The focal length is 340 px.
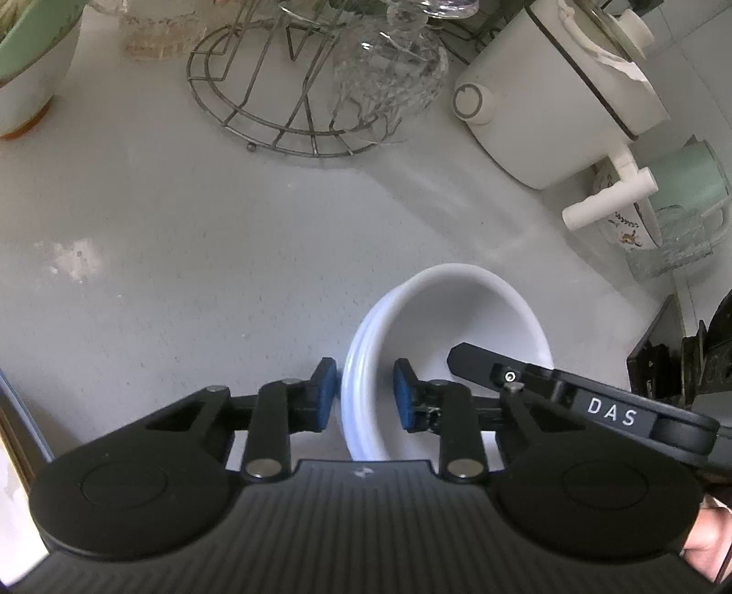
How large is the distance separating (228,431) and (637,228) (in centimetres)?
47.6

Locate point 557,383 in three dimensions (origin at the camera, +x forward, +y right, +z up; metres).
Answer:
(0.122, 0.081, -0.040)

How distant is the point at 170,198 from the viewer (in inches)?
6.36

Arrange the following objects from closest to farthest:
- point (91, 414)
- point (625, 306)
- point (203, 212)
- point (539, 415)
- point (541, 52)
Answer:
point (539, 415), point (91, 414), point (203, 212), point (541, 52), point (625, 306)

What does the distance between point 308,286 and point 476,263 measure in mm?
134

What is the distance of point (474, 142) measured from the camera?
303 millimetres

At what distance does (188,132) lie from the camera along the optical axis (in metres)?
0.176

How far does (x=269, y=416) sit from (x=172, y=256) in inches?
4.51

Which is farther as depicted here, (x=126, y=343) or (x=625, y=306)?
(x=625, y=306)

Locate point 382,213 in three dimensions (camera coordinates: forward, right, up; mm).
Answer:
(223, 12, 48)

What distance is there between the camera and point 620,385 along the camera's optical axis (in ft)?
1.062

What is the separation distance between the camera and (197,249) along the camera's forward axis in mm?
162

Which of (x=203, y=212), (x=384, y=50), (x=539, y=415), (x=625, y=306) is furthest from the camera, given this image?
(x=625, y=306)

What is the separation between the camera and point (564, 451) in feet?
0.192

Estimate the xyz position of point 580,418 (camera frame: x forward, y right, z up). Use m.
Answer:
(0.072, 0.057, -0.034)

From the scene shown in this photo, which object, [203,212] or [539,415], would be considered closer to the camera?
[539,415]

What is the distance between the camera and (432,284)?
0.151m

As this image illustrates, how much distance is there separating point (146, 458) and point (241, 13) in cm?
29.6

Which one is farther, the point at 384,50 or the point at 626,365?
the point at 626,365

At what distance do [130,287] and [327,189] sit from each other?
0.426 ft

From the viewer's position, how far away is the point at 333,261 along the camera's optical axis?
0.644 ft

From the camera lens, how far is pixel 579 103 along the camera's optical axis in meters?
0.208

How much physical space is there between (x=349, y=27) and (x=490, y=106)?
6.62 inches
